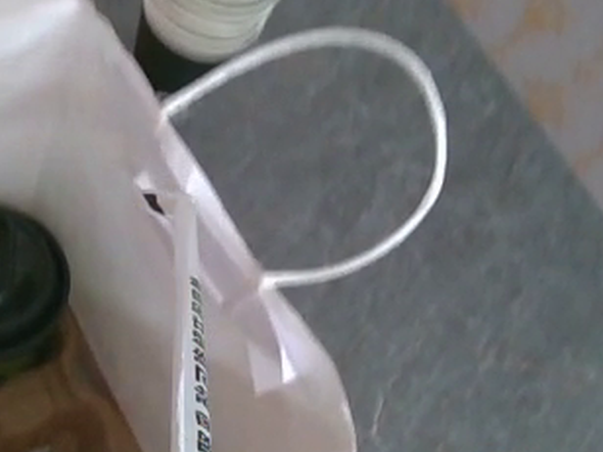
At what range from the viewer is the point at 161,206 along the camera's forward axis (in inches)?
12.67

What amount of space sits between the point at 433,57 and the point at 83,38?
0.505 meters

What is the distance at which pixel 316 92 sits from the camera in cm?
68.6

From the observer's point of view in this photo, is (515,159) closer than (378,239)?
No

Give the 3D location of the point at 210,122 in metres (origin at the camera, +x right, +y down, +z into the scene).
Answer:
(-0.075, -0.083, 0.628)

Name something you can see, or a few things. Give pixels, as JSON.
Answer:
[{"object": "thin white wrapped stick", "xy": [185, 329]}]

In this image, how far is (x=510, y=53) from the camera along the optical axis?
844 millimetres

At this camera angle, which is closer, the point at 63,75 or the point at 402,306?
the point at 63,75

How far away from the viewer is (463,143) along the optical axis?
28.76 inches

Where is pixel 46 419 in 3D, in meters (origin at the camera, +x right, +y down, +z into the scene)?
(-0.154, 0.117, 0.443)

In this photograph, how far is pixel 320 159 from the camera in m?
0.657

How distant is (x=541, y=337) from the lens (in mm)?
671

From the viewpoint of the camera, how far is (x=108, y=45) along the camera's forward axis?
0.998ft

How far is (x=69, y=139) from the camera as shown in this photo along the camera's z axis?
37.1 centimetres

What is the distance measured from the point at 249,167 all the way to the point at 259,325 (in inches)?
13.39

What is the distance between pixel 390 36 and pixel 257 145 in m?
0.197

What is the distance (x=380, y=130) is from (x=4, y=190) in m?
0.377

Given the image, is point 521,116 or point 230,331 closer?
point 230,331
